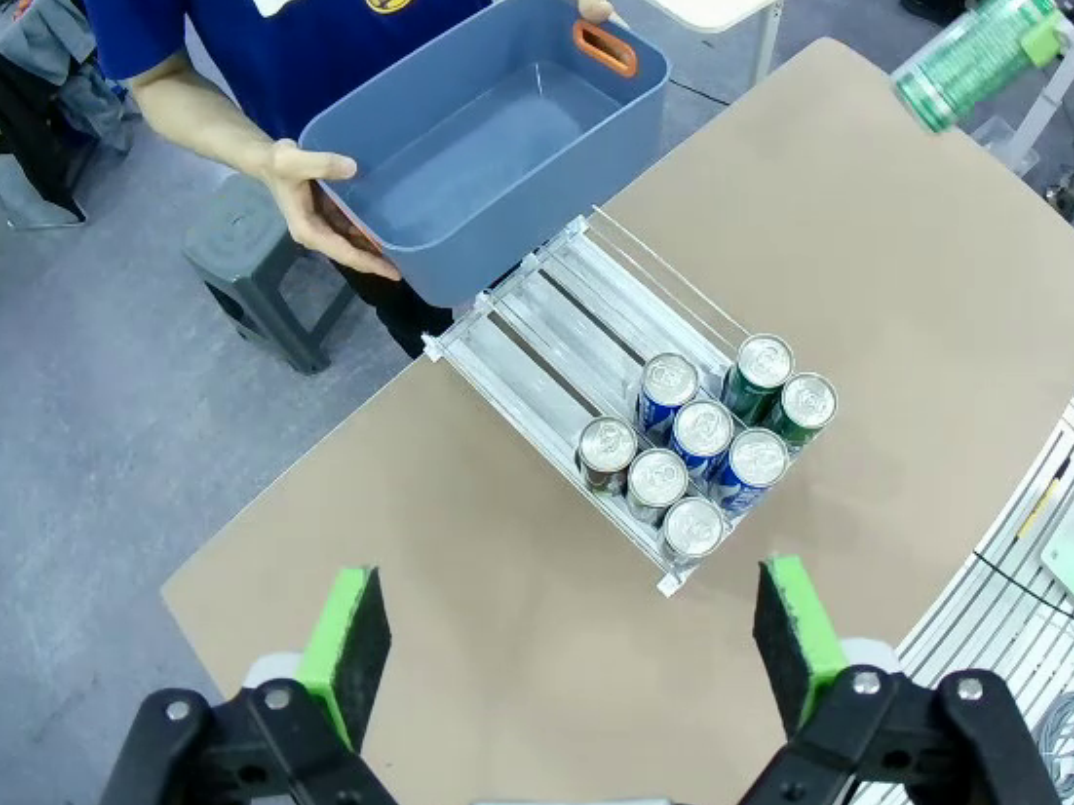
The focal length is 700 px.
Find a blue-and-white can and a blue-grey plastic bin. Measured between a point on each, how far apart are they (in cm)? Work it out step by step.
Blue-and-white can: pixel (757, 462), depth ≈ 57.8 cm
Blue-grey plastic bin: pixel (511, 125), depth ≈ 64.4 cm
Gap across the image ≈ 37.7 cm
Depth gap = 64.4 − 57.8 = 6.6 cm
Straight-line distance = √(gap across the image² + depth gap²) = √(37.7² + 6.6²) = 38.3 cm
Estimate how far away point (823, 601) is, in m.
0.661
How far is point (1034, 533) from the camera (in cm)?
78.8
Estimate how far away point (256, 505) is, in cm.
73.2
